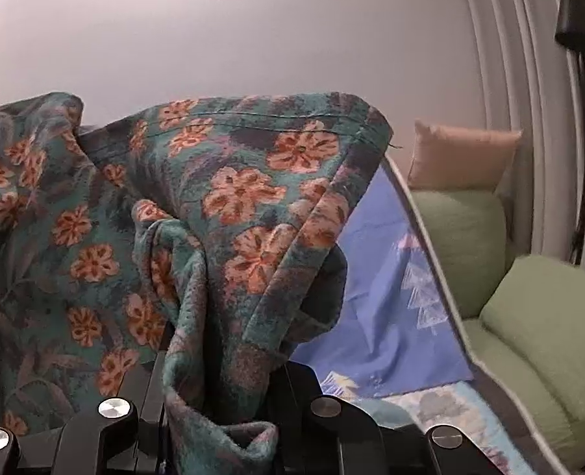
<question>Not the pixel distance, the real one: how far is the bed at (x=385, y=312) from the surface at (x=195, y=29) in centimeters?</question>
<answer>108.6</answer>
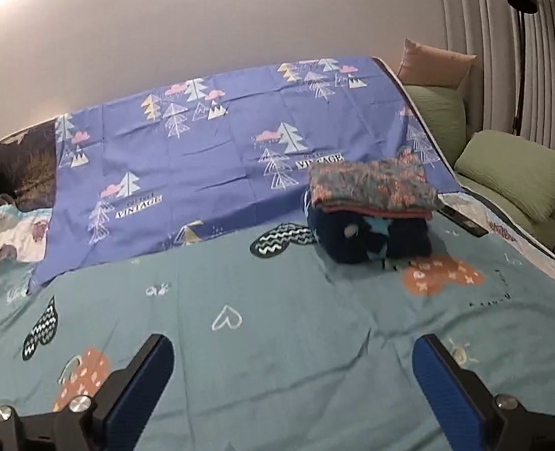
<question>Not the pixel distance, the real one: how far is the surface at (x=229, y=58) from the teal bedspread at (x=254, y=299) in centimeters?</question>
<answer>116.8</answer>
